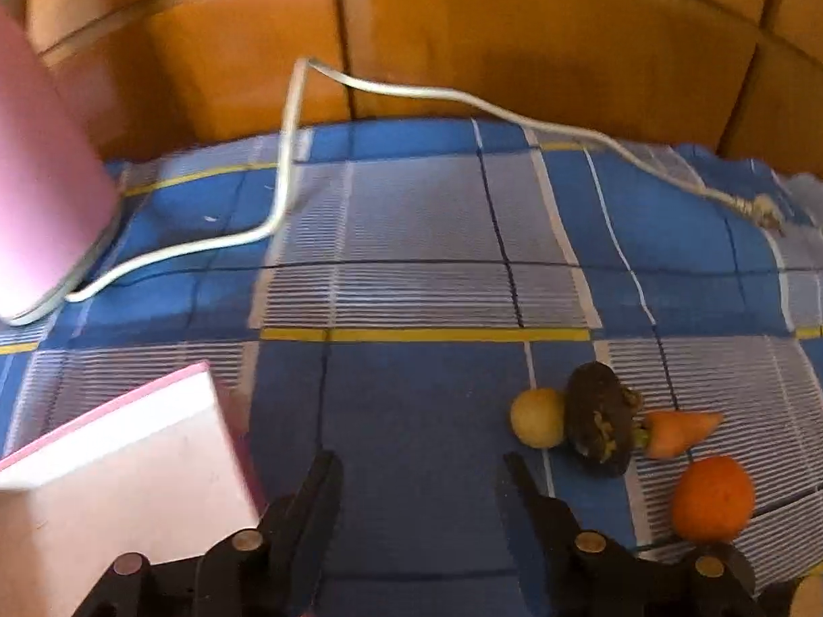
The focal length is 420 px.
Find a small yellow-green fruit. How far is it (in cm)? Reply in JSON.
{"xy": [535, 410], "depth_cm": 15.9}
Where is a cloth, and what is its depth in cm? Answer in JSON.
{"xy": [445, 266], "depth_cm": 22.2}
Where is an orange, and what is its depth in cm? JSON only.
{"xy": [715, 492], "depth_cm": 12.7}
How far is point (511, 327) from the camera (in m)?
0.202
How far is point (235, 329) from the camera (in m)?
0.196
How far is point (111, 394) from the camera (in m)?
0.177
